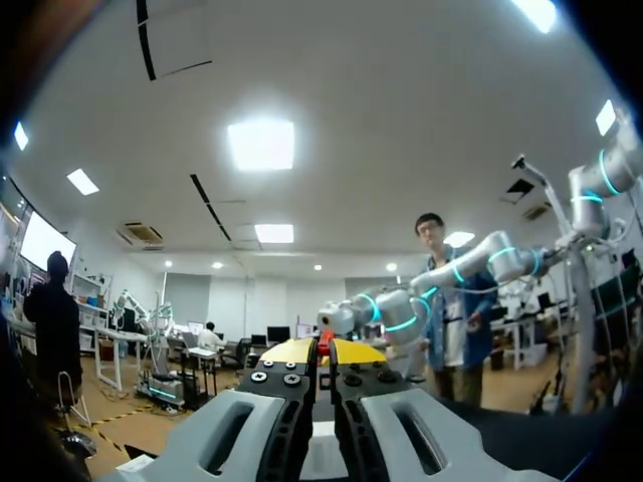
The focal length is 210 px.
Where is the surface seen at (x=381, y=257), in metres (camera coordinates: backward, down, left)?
(-4.470, 0.204, -1.179)

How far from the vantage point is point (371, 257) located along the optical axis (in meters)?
4.430

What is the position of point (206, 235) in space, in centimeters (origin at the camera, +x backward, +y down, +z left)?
(-329.5, -22.0, 208.8)

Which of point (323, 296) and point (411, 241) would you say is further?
point (323, 296)

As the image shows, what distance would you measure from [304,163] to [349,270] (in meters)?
3.496

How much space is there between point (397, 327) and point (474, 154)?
2.352 metres

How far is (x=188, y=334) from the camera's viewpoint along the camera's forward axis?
6.508 feet

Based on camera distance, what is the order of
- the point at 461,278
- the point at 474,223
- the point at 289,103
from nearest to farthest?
the point at 461,278 < the point at 289,103 < the point at 474,223

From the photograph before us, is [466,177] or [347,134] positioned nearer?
[347,134]

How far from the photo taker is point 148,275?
431.0 centimetres

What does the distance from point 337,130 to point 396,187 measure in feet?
3.782

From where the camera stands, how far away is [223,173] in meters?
2.051

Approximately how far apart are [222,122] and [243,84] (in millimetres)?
422

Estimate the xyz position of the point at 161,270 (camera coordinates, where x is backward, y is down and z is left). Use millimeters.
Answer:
(-4734, 646, 4723)

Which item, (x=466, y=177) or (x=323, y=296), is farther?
(x=323, y=296)

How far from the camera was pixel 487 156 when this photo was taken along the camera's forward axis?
180.7 cm

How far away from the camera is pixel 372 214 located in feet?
10.013

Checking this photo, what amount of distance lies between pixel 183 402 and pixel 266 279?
3.943 meters

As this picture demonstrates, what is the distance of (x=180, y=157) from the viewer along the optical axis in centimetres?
169.3

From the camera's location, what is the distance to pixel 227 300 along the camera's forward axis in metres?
5.070

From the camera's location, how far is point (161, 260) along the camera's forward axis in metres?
4.032

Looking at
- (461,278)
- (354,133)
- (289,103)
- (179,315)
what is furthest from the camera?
(179,315)

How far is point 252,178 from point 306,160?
65.9 centimetres
